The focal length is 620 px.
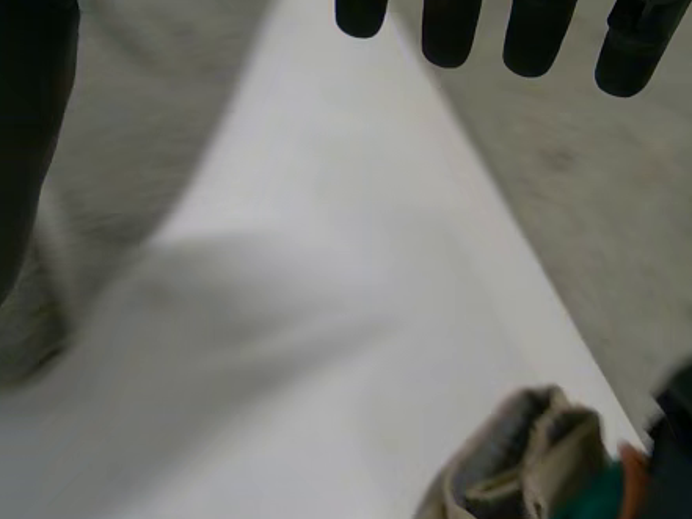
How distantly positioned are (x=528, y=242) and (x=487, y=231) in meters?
0.10

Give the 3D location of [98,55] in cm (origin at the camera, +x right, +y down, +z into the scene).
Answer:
(-12.3, -10.1, 30.8)

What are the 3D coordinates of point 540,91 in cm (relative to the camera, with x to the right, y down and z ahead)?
(20.3, -17.5, 65.4)

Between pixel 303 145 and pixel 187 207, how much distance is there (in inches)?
5.17

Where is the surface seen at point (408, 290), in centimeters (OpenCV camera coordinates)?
(4.2, 2.1, 41.7)

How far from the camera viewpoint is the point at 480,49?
680 millimetres

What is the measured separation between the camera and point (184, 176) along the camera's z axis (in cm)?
30.8

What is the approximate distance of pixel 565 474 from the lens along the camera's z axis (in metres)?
0.32

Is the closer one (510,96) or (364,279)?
(364,279)

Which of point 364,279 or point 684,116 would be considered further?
point 684,116

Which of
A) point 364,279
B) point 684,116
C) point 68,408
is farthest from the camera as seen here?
point 684,116

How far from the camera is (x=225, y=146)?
13.64 inches

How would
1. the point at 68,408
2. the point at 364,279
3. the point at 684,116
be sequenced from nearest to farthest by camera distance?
the point at 68,408
the point at 364,279
the point at 684,116

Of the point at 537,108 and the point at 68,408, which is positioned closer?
the point at 68,408

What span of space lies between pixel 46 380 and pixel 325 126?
0.954 feet

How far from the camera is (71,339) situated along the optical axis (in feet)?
0.72

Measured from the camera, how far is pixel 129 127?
0.976 ft

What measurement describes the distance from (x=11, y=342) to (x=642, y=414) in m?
0.62

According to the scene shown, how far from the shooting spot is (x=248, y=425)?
0.848ft

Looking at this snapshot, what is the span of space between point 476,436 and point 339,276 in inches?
5.24

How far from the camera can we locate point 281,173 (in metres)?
0.37

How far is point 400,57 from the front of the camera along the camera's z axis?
2.183 feet

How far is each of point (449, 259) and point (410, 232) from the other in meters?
0.05
